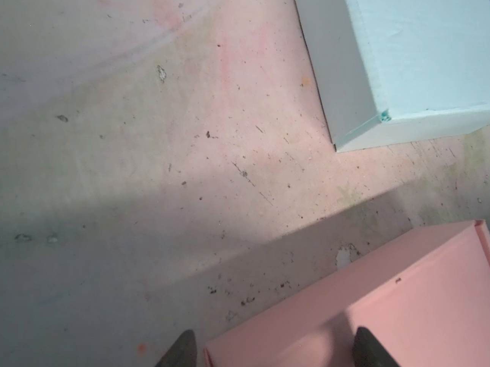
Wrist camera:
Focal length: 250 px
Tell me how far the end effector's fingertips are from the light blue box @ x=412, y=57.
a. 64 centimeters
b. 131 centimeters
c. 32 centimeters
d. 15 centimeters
d.
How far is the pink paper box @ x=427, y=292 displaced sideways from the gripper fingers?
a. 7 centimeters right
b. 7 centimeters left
a.
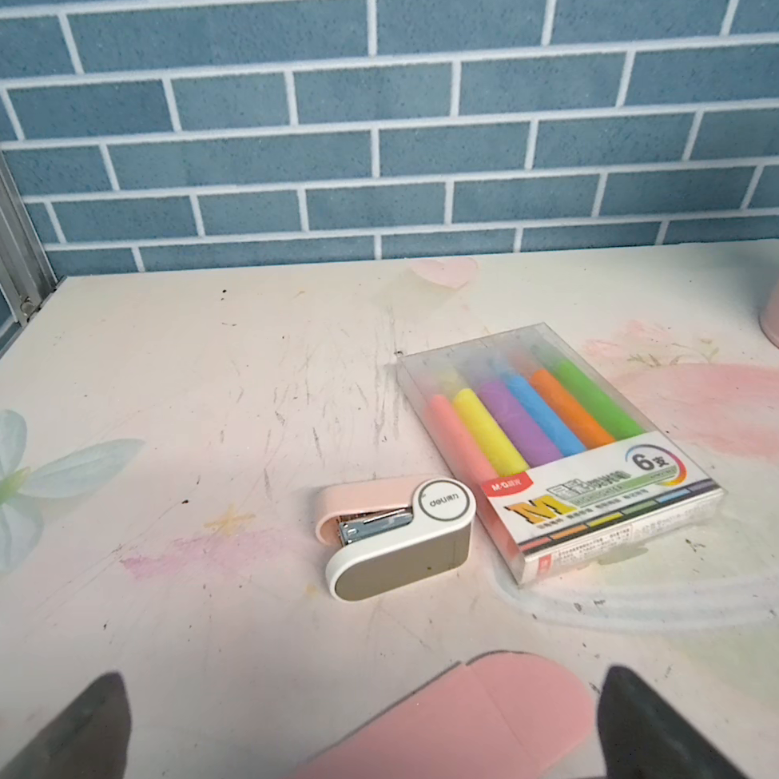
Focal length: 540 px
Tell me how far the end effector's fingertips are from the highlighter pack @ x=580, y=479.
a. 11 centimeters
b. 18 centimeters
b.
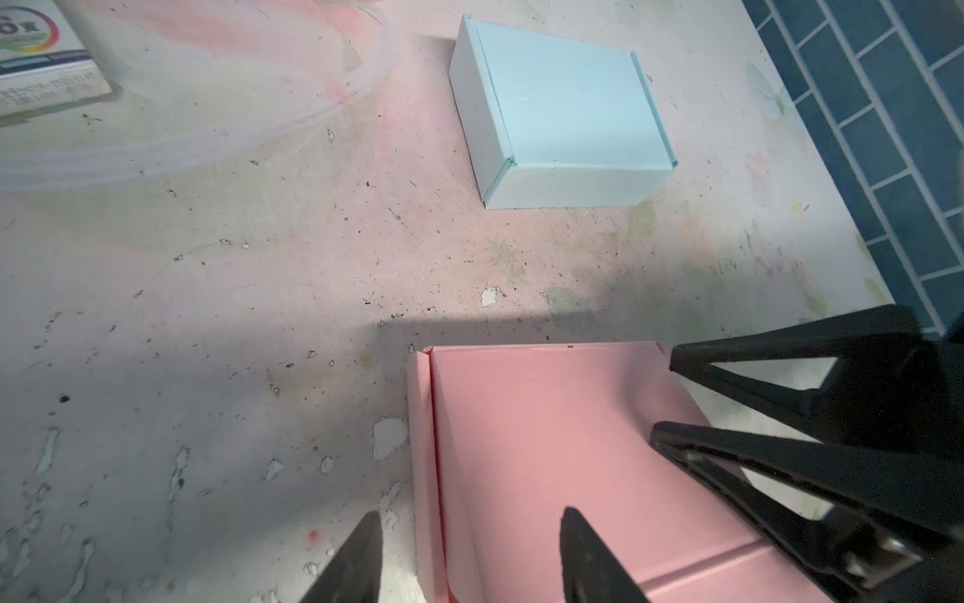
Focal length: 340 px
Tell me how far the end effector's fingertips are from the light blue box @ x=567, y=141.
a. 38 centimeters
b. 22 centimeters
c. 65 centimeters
b.
